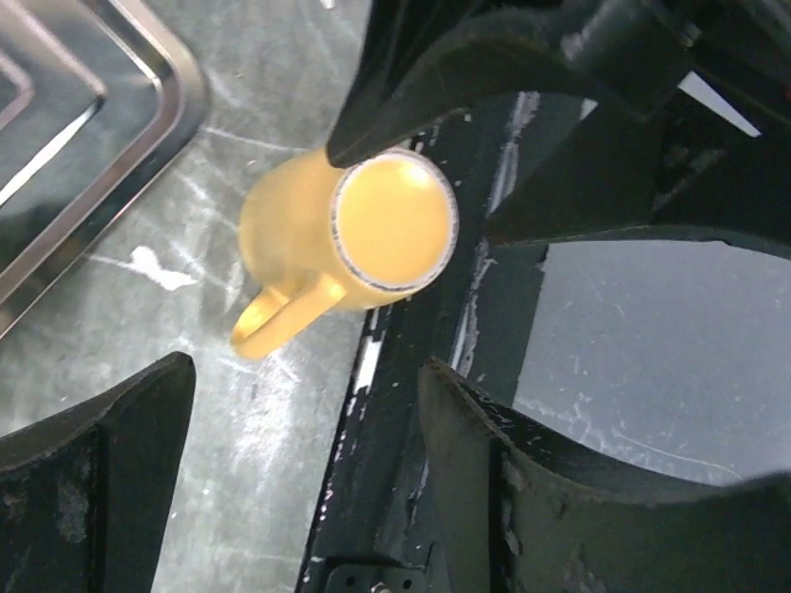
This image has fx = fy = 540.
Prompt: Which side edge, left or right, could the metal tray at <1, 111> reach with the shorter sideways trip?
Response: left

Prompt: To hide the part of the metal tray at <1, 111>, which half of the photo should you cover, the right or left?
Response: left

